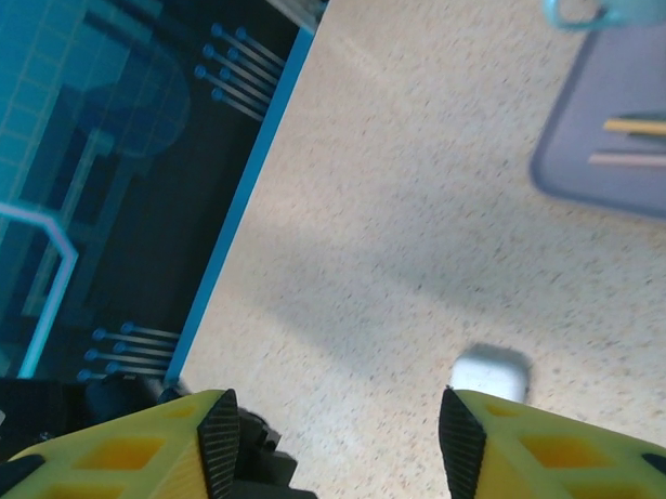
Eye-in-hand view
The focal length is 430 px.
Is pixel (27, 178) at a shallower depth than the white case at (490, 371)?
no
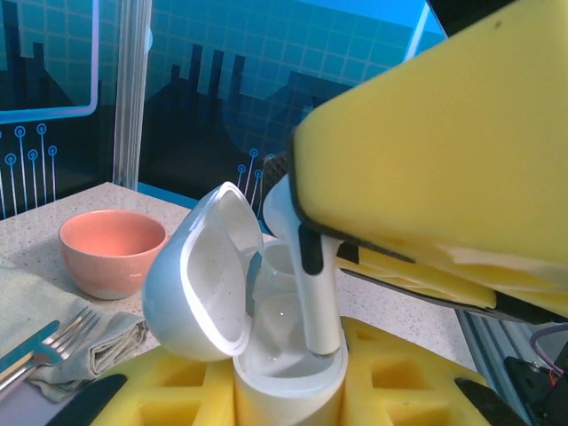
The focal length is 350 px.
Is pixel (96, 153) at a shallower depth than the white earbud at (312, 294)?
no
